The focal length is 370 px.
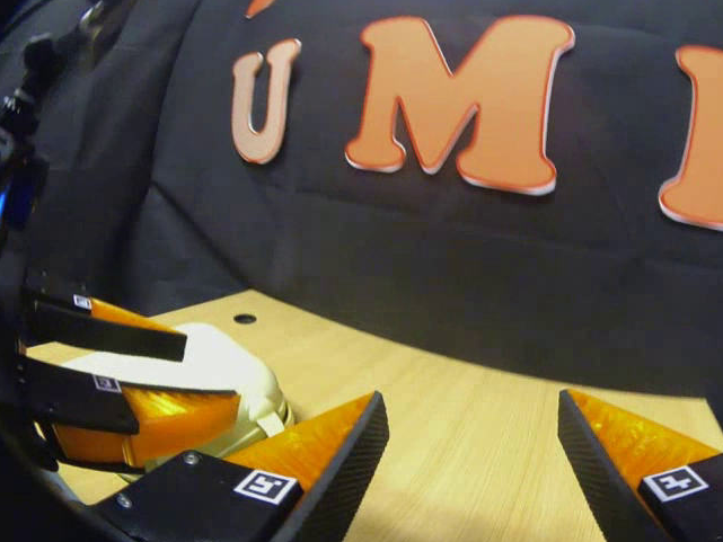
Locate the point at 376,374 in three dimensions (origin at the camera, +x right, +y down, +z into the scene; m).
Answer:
(0.018, 0.214, 0.641)

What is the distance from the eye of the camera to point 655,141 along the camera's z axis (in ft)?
1.112

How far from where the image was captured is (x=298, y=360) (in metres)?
0.679

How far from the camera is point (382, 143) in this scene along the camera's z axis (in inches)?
23.01

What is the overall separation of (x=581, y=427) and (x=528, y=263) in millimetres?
463

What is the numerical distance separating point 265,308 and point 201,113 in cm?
66.0

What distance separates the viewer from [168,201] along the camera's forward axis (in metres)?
1.010

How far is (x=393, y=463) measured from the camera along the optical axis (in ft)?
1.394

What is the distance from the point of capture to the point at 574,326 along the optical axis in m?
0.511

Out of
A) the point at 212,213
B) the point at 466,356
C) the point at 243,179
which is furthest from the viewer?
the point at 212,213

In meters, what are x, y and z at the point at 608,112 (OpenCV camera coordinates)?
(0.325, -0.251, 0.365)

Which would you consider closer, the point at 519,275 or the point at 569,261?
the point at 569,261

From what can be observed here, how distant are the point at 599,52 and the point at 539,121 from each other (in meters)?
0.158

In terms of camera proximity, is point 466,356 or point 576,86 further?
point 466,356

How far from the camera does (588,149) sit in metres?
0.402

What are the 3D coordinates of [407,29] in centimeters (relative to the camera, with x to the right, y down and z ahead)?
(4.5, -46.6, 49.2)

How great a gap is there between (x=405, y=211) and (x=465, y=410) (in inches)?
15.45

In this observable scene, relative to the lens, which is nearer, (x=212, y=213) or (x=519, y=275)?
(x=519, y=275)

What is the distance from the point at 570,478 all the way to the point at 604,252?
0.381 meters

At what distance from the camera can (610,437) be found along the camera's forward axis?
88 millimetres

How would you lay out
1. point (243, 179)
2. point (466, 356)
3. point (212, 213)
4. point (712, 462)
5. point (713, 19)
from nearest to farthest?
point (712, 462) → point (713, 19) → point (466, 356) → point (243, 179) → point (212, 213)

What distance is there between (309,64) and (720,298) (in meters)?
0.900

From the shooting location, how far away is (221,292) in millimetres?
997
